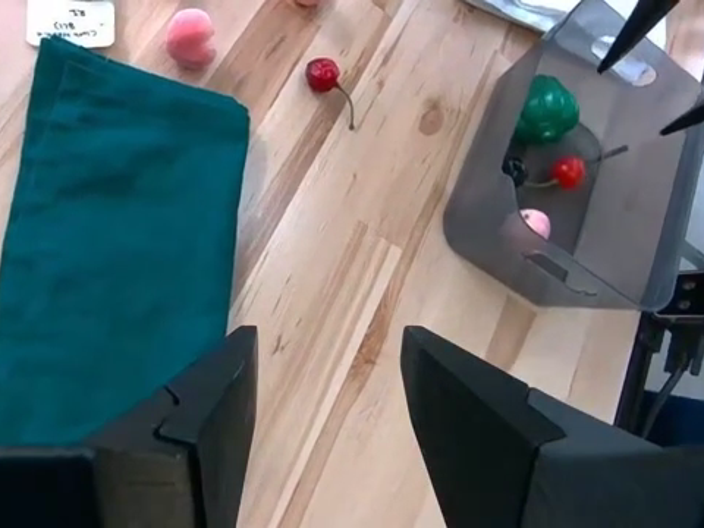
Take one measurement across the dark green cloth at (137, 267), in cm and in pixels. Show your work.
Physical size ≈ 12.5 cm
Opposite edges: (4, 240), (231, 287)
Apparent size = √((231 - 4)² + (287 - 240)²) = 232 px
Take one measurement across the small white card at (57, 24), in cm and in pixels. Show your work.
Physical size ≈ 5.0 cm
Opposite edges: (27, 24), (113, 24)
Apparent size = 113 - 27 = 86 px
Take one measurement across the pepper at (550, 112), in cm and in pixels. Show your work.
Physical size ≈ 4.6 cm
Opposite edges: (540, 143), (561, 84)
Apparent size = √((561 - 540)² + (143 - 84)²) = 63 px
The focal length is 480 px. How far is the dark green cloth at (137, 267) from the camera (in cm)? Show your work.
Distance from the camera = focal length · physical size / apparent size = 480 · 12.5 / 232 = 25.9 cm
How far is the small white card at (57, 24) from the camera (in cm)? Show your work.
Distance from the camera = focal length · physical size / apparent size = 480 · 5.0 / 86 = 27.9 cm
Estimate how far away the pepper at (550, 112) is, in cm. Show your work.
Distance from the camera = focal length · physical size / apparent size = 480 · 4.6 / 63 = 35.0 cm
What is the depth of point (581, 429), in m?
0.06
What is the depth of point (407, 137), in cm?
36.2
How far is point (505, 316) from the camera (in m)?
0.36
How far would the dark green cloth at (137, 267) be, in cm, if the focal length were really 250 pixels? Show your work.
Distance from the camera = focal length · physical size / apparent size = 250 · 12.5 / 232 = 13.5 cm
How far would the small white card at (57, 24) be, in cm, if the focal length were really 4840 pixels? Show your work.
Distance from the camera = focal length · physical size / apparent size = 4840 · 5.0 / 86 = 281.4 cm
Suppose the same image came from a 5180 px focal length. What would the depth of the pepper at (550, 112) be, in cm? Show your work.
Distance from the camera = focal length · physical size / apparent size = 5180 · 4.6 / 63 = 378.2 cm
